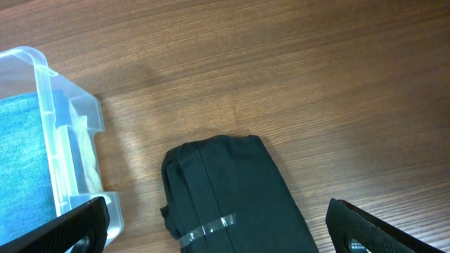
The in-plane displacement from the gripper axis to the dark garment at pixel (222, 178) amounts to 0.2cm to the left and 12.5cm down.
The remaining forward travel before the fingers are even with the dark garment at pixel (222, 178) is 18.3cm.
